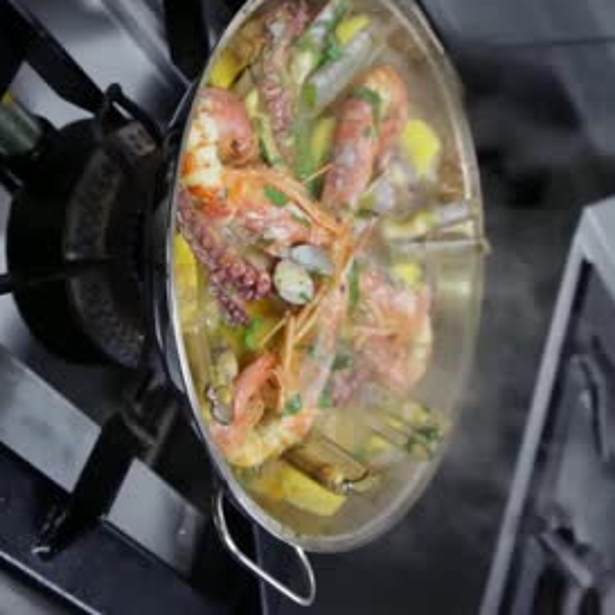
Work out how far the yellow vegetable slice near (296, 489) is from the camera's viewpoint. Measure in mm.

1036 mm.

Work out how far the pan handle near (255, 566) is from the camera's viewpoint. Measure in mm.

988 mm.

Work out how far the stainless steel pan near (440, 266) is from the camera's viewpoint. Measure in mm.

1181 mm.

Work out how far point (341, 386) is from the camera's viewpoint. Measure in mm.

1090 mm.

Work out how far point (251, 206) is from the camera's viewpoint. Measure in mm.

996 mm.

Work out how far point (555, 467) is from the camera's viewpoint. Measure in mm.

1372 mm.

